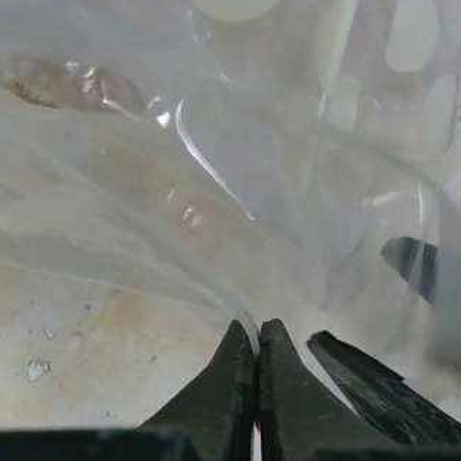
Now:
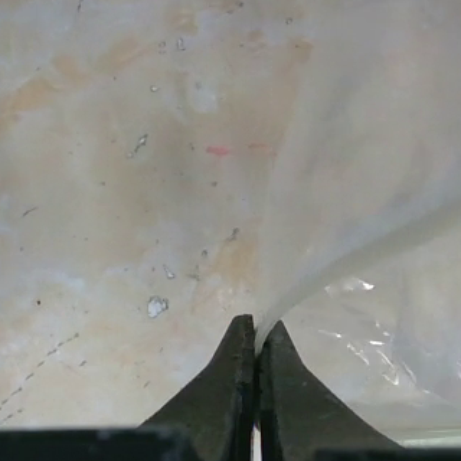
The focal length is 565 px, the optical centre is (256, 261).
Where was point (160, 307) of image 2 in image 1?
[41, 369]
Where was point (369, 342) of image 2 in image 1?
hidden
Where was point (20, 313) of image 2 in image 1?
out of view
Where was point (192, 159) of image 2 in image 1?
[65, 211]
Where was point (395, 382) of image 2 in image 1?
hidden
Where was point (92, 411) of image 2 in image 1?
out of view
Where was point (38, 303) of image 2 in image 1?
out of view
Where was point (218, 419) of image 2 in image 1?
on the gripper
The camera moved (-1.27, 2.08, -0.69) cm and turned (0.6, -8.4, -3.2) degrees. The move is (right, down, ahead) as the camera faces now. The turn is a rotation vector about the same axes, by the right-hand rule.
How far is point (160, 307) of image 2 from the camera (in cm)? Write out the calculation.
Same point in image 1: (41, 369)
Lens distortion: small
Corrected for the turn = (41, 369) rotated by (-0.6, 8.4, 3.2) degrees = (126, 361)
Shift in y = 361 - 307 = 54 px
Pixels from centre = 361 - 261 = 100 px
Depth = (focal length * move down - pixels from centre * move ahead) / shift = (565 * 2.08 - 100 * (-0.69)) / 54 = (1175.2 - (-69)) / 54 = 1244.2 / 54 = 23.0 cm
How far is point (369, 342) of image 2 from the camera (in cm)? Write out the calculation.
Same point in image 1: hidden, so can't triangulate
Depth ~ 29.6 cm
